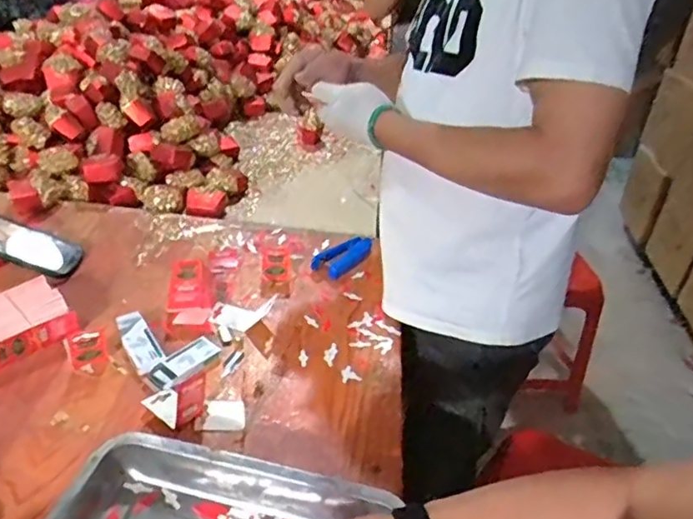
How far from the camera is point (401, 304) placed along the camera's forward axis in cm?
87.2

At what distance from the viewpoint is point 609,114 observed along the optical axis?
1.954 feet

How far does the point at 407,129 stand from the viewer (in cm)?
72.3

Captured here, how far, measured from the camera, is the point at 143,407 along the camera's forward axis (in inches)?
27.98

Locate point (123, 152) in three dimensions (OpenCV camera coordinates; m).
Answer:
(-0.438, -0.209, 1.165)

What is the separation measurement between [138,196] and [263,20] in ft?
2.703

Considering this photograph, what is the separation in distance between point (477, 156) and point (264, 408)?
1.304ft

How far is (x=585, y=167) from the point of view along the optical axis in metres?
0.625

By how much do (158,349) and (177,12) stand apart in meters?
1.163

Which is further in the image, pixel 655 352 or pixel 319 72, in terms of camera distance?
pixel 655 352

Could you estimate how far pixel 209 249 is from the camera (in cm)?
100.3

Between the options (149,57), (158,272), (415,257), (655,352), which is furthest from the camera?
(655,352)

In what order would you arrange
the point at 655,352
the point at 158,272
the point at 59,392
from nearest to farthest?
the point at 59,392 < the point at 158,272 < the point at 655,352

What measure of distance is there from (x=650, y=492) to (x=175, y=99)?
115.3 centimetres

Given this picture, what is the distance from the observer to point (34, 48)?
131.2cm

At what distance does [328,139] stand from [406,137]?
2.302ft

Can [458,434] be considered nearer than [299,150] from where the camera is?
Yes

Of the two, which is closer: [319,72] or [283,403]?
[283,403]

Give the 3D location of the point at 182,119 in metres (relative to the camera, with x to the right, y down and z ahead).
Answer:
(-0.328, -0.279, 1.185)

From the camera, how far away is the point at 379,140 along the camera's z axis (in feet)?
2.486

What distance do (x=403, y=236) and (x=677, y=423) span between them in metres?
1.439

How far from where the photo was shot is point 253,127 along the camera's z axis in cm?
151.4

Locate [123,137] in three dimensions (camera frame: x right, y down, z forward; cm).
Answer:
(-44.2, -24.3, 118.0)
